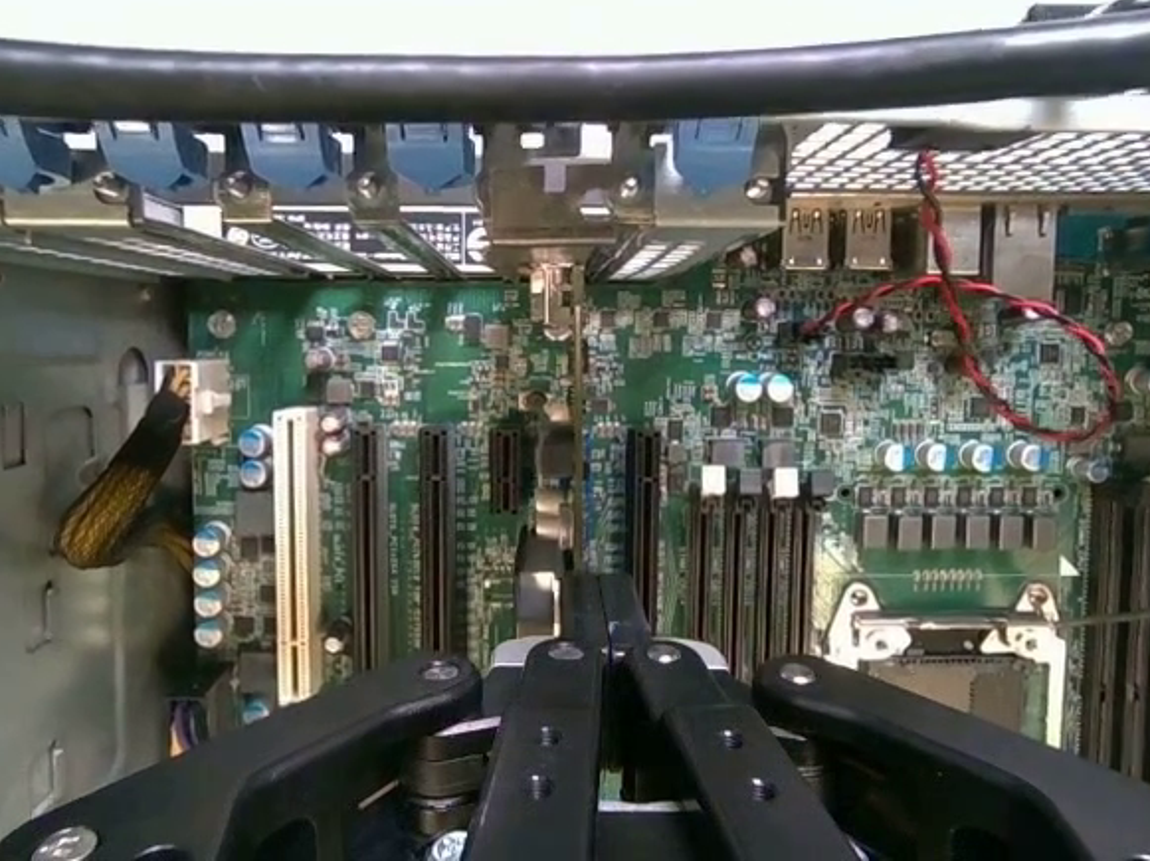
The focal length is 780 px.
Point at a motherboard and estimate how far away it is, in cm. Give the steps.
Pixel: (822, 495)
Edges: (194, 481), (1113, 481)
Size in the image = 1113 − 194 = 919 px
Real size ≈ 27.9 cm
Distance = focal length × real size ÷ size in the image = 780 × 27.9 ÷ 919 = 23.7 cm
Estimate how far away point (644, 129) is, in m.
0.120
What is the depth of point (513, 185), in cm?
12.2
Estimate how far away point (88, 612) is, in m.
0.197
